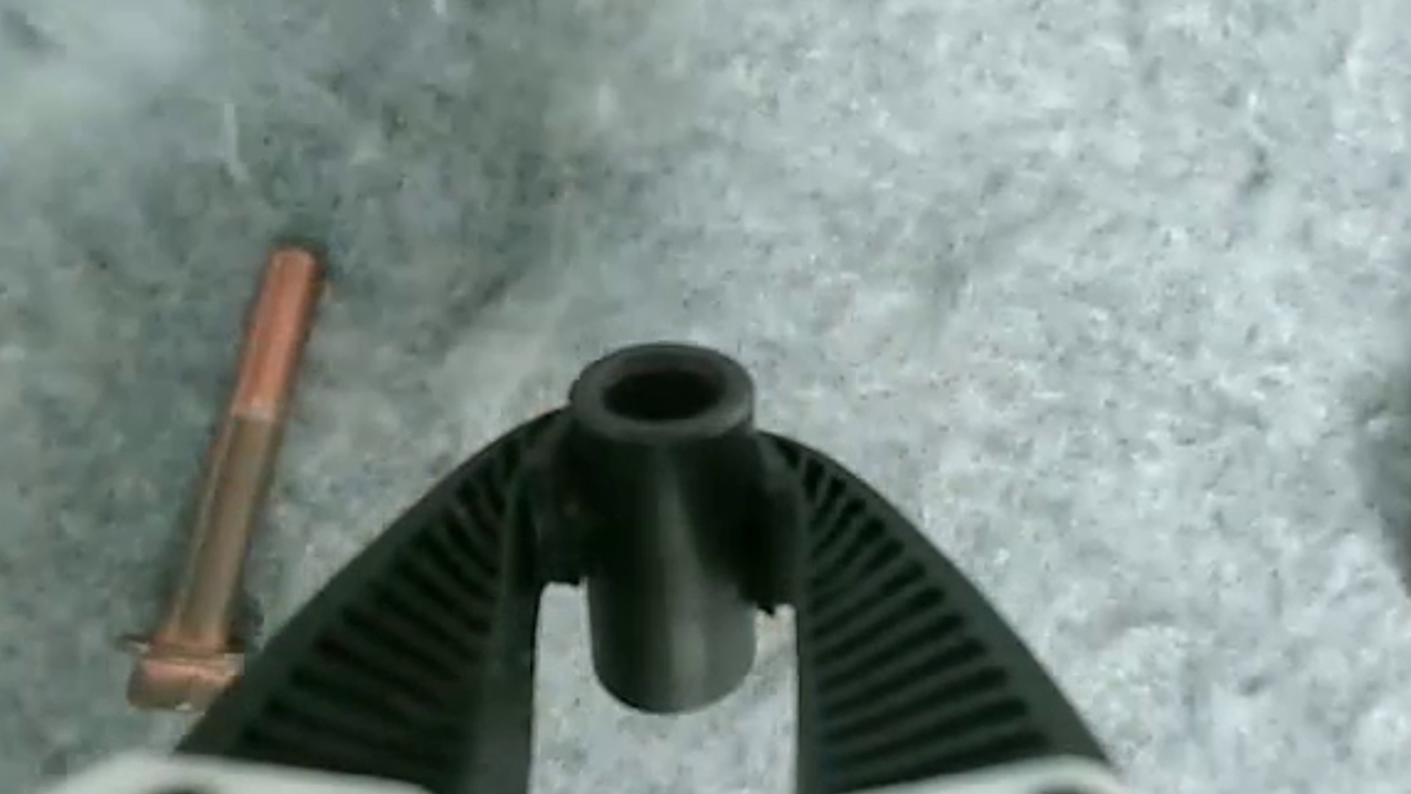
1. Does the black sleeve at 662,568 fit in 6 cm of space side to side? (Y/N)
Y
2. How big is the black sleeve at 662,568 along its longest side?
approximately 4.0 cm
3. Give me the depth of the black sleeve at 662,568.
approximately 11.3 cm
